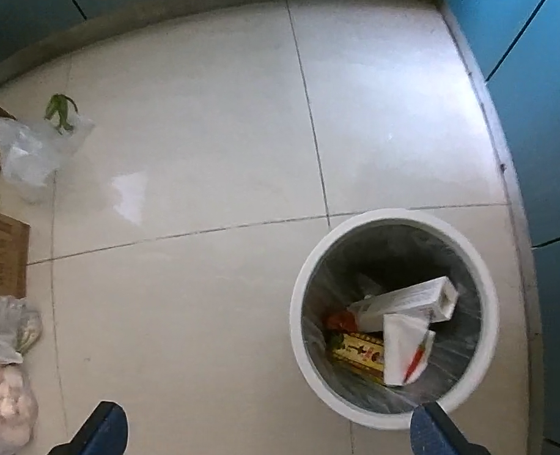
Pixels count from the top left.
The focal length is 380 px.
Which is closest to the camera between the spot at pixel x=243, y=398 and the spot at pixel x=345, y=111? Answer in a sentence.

That's the spot at pixel x=243, y=398.

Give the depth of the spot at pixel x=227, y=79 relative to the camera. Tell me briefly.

Looks like 76.5 centimeters.

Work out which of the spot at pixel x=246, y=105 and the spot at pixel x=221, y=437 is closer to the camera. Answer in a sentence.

The closer one is the spot at pixel x=221, y=437.

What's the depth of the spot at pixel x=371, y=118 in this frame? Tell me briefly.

Somewhere near 72.0 centimeters.

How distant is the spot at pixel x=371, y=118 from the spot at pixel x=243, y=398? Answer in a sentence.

My estimate is 59.5 centimeters.

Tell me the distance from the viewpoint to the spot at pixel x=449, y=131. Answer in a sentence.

Its depth is about 70.4 centimeters.

